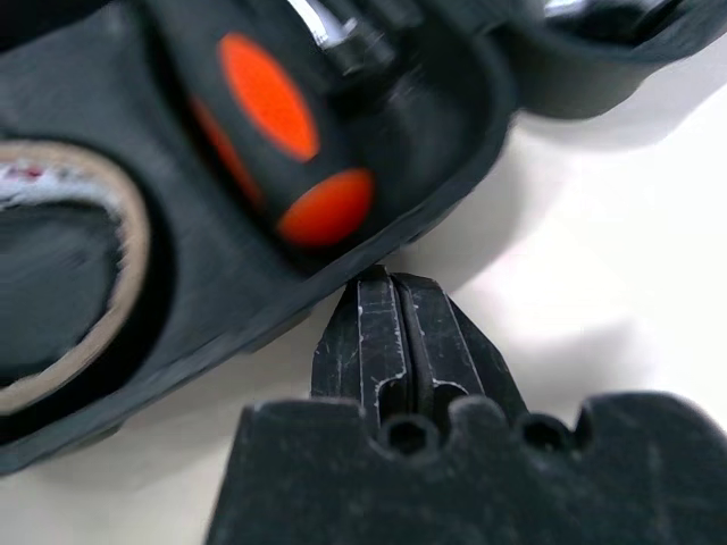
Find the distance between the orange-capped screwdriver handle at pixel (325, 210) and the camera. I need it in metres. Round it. 0.10 metres
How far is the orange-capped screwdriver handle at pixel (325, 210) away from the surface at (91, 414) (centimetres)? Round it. 6 centimetres
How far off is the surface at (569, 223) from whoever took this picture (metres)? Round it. 0.12 metres
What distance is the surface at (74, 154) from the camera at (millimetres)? 102 millimetres
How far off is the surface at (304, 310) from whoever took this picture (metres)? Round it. 0.08 metres
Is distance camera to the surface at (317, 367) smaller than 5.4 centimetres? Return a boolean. False
